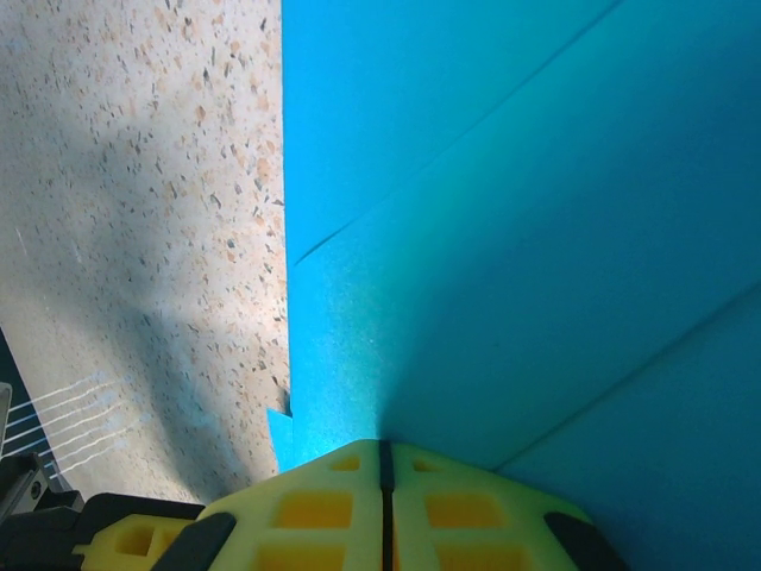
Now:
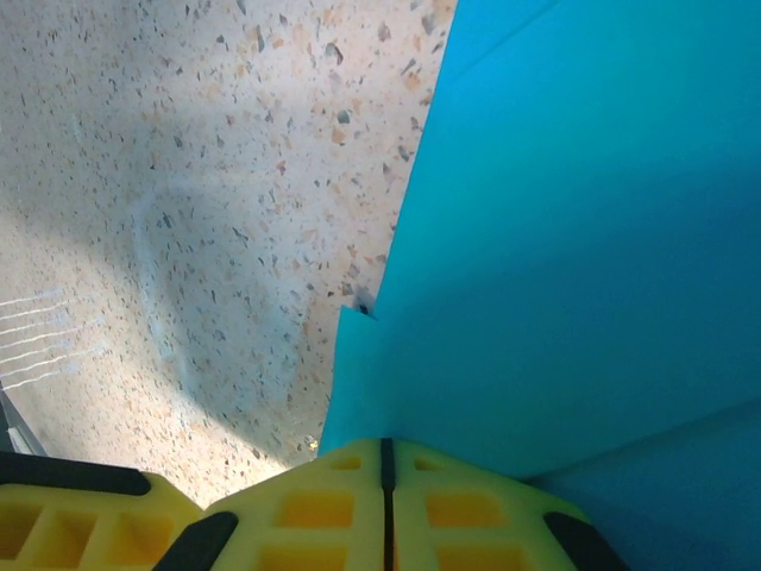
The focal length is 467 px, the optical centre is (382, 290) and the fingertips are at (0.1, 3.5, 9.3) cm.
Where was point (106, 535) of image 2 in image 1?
out of view
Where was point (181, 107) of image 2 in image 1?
[138, 235]
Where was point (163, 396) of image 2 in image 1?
[172, 463]
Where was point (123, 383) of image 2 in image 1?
[144, 455]
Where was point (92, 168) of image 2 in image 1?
[91, 281]
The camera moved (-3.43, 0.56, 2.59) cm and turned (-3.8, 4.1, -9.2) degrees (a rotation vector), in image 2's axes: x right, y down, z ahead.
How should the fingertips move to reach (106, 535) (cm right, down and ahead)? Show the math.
In image 1: out of view, so can't triangulate
Depth ≈ 8.6 cm
Right of the camera = (x - centre x) · depth / focal length = (106 - 382) · 8.6 / 467 = -5.1 cm
Down from the camera = (y - centre y) · depth / focal length = (535 - 290) · 8.6 / 467 = 4.5 cm
From the fingertips = (right, down, depth) - fingertips = (-5.1, 4.5, 8.6) - (0.1, 3.5, 9.3) = (-5.2, 1.0, -0.7) cm
Between the fingers? no
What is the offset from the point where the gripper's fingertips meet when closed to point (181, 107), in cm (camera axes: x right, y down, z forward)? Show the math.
In image 1: (138, 235)
Lens distortion: small
With the camera's turn undone = (138, 235) rotated by (3.8, -4.1, 9.2) degrees = (106, 157)
Disparity in x = 106 - 181 = -75 px
Pixels from centre = 106 - 382 = -276 px
Depth = (focal length · move right - pixels from centre · move ahead) / disparity = (467 · (-3.43) - (-276) · 2.59) / (-75) = (-1601.81 - (-714.84)) / (-75) = -886.97 / (-75) = 11.8 cm
Right of the camera = (x - centre x) · depth / focal length = (181 - 382) · 11.8 / 467 = -5.1 cm
Down from the camera = (y - centre y) · depth / focal length = (107 - 290) · 11.8 / 467 = -4.6 cm
From the fingertips = (right, down, depth) - fingertips = (-5.1, -4.6, 11.8) - (0.1, 3.5, 9.3) = (-5.2, -8.1, 2.5) cm
Between the fingers? no
